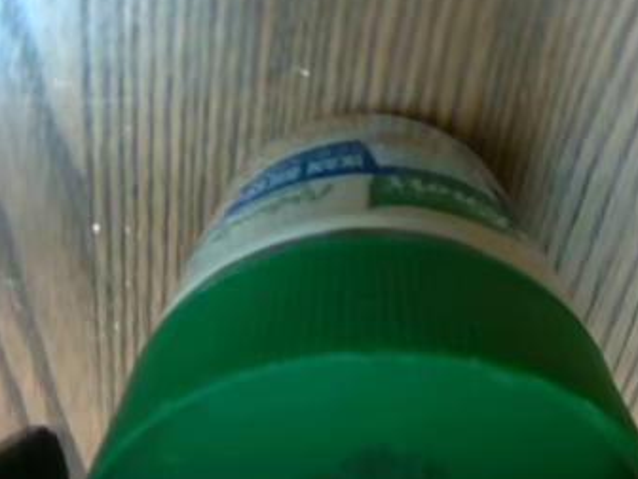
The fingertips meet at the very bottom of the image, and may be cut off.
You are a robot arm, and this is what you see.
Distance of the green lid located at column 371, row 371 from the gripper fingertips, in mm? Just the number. 43
